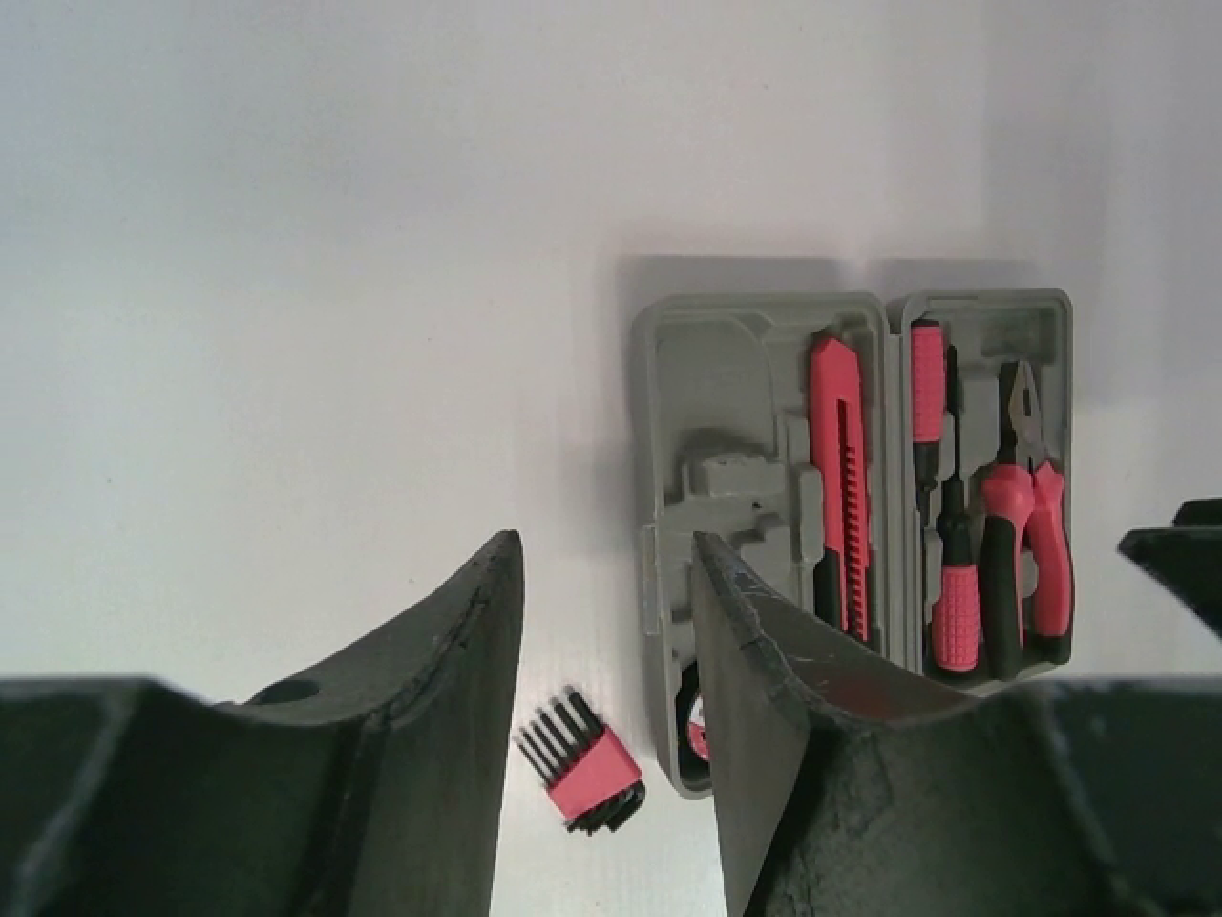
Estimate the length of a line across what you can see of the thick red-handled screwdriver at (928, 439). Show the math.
Physical size ≈ 8.9 cm
Edge pixels: (928, 319), (928, 509)
Apparent size = 509 − 319 = 190 px
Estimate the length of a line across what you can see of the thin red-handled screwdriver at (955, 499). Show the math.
Physical size ≈ 15.8 cm
Edge pixels: (955, 348), (955, 671)
Apparent size = 671 − 348 = 323 px
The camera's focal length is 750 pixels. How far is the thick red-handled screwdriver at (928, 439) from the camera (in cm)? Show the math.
Depth = focal length × physical size / apparent size = 750 × 8.9 / 190 = 35.1 cm
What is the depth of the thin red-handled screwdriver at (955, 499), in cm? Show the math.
Depth = focal length × physical size / apparent size = 750 × 15.8 / 323 = 36.7 cm
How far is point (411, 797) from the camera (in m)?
0.069
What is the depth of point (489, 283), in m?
0.269
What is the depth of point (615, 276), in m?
0.291
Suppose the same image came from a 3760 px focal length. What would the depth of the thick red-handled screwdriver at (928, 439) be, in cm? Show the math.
Depth = focal length × physical size / apparent size = 3760 × 8.9 / 190 = 176.1 cm
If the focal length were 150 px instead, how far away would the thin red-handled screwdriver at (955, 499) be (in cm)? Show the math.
Depth = focal length × physical size / apparent size = 150 × 15.8 / 323 = 7.3 cm
